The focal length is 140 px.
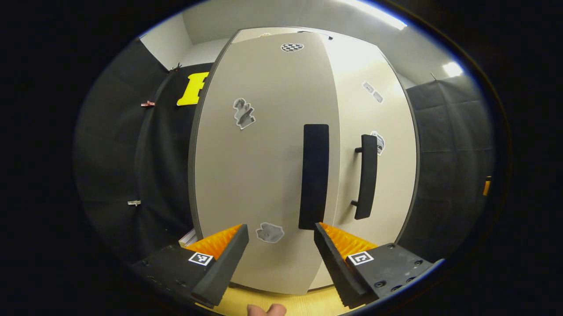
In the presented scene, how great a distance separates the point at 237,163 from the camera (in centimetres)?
20.3

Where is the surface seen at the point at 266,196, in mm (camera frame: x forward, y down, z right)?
(190, 59, -21)

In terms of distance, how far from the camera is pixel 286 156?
18.5 centimetres

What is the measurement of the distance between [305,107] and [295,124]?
0.032 m

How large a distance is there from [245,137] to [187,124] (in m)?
0.677

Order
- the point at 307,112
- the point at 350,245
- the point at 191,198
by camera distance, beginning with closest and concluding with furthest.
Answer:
1. the point at 350,245
2. the point at 307,112
3. the point at 191,198

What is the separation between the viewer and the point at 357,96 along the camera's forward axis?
214 mm

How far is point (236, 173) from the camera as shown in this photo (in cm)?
20.3

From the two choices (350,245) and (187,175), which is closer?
(350,245)

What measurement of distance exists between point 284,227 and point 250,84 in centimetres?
26.5

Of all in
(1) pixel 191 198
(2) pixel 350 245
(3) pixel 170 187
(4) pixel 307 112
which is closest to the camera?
(2) pixel 350 245

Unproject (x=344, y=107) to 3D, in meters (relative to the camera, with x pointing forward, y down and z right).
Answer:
(0.208, -0.101, 0.107)

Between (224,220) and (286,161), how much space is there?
6.19 inches

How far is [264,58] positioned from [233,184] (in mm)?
272

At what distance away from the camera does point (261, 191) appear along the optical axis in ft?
0.632

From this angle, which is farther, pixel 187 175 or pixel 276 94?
pixel 187 175

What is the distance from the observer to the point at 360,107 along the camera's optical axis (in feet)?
0.699

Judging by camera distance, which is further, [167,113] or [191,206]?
[167,113]

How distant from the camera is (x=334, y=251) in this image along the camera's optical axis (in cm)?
8.0

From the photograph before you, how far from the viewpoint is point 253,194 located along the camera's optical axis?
0.195 m

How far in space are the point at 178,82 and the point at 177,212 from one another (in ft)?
3.222

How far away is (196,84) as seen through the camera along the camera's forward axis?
0.674 metres

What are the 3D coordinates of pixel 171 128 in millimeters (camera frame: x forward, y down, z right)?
(617, -207, -643)
